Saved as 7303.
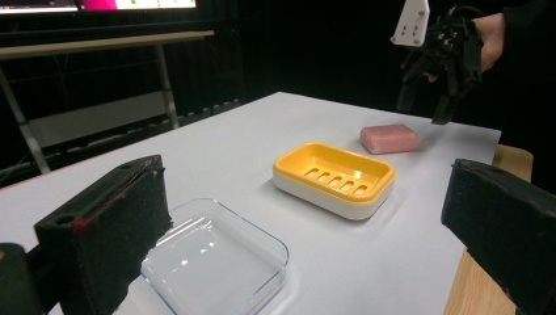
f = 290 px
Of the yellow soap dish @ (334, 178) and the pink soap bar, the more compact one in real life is the pink soap bar.
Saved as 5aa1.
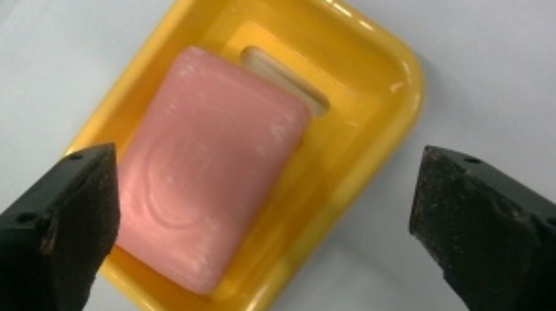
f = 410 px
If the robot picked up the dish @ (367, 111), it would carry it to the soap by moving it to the left in the frame.
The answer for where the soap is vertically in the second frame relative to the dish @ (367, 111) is down.
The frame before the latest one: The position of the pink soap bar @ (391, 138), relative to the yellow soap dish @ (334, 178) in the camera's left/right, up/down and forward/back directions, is 3.9 inches right, 2.2 inches up and 2.6 inches forward.
